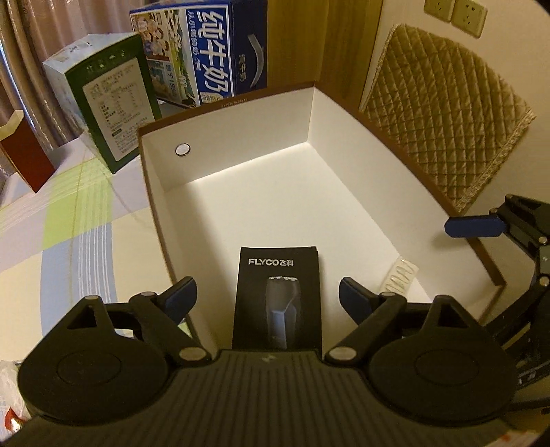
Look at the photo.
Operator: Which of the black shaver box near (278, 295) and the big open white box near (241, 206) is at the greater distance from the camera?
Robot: big open white box
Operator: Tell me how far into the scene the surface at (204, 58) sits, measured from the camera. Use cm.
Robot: 34.2
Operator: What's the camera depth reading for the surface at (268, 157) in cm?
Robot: 38.1
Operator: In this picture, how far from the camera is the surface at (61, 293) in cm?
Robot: 25.4
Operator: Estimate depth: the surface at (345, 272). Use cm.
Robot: 28.5
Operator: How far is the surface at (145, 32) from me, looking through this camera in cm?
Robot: 35.2
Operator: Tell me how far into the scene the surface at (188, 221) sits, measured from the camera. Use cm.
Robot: 31.7
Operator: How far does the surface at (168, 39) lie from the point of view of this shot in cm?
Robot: 34.3
